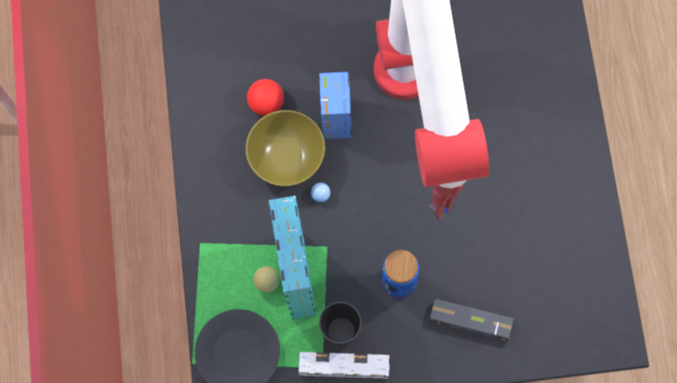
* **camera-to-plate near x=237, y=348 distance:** 2.90 m
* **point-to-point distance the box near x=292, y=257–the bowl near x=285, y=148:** 0.44 m
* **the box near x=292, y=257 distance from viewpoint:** 2.65 m
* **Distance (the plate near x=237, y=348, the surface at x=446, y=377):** 0.46 m
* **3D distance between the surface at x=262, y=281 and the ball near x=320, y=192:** 0.24 m
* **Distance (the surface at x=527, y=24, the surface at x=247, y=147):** 0.72 m
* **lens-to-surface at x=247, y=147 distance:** 2.96 m
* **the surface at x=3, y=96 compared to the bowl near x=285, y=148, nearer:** the bowl near x=285, y=148
